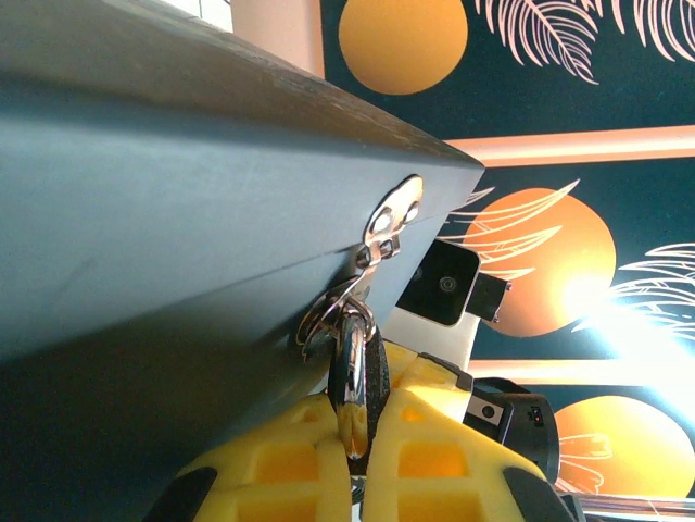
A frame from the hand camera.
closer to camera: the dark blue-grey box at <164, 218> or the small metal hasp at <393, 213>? the dark blue-grey box
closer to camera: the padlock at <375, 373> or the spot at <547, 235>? the padlock at <375, 373>
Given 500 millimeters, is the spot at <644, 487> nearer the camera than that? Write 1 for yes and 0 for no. 0
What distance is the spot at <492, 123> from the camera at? 612 millimeters
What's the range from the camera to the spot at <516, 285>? 662 millimeters
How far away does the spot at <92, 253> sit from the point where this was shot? 47 millimeters
